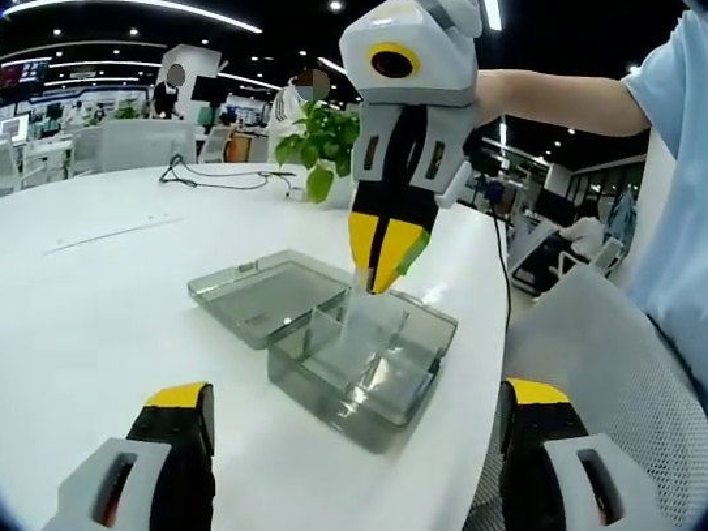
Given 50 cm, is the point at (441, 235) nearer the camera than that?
nope
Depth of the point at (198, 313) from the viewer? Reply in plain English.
The point at (198, 313) has a depth from the camera of 24.8 cm.
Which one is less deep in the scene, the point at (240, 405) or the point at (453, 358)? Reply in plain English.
The point at (240, 405) and the point at (453, 358) differ in depth, and the closer of them is the point at (240, 405).
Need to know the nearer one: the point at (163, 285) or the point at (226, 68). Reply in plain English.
When the point at (163, 285) and the point at (226, 68) are compared by distance to the camera, the closer is the point at (163, 285).
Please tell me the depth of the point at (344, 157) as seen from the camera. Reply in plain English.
Along the camera's viewing axis, the point at (344, 157) is 66.7 cm out.
